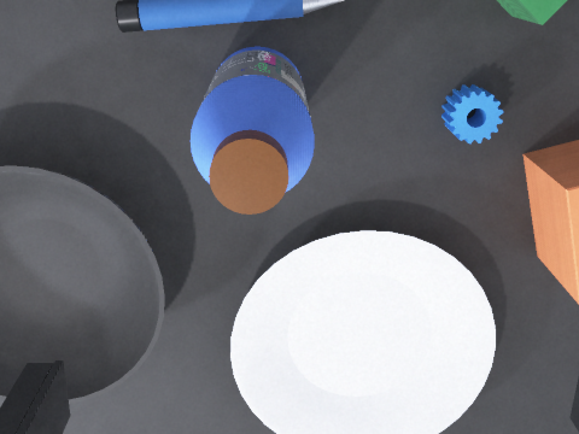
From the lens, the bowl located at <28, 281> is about 43 cm away.
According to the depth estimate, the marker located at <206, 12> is 36 cm from the camera.
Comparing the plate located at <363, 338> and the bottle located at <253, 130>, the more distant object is the plate.
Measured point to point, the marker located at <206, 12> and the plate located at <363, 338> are 23 cm apart.
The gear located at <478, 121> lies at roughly 39 cm from the camera.
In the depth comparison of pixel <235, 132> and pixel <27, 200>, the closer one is pixel <235, 132>.
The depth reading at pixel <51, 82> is 39 cm.
